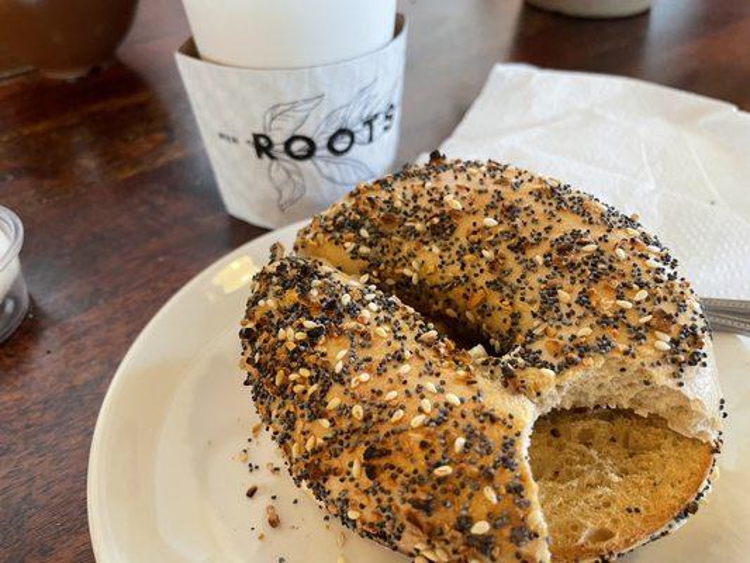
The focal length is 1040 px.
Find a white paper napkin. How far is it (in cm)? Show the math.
Location: (631, 158)
Edge pixels: (484, 87), (749, 217)
Span in pixels = √((749 - 484)² + (217 - 87)²) = 295 px
True span ≈ 11.1 cm
Distance = focal length × true span / span in pixels = 1040 × 11.1 / 295 = 39.1 cm
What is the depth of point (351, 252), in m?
0.305
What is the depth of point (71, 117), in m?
0.433
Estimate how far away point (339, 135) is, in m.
0.343
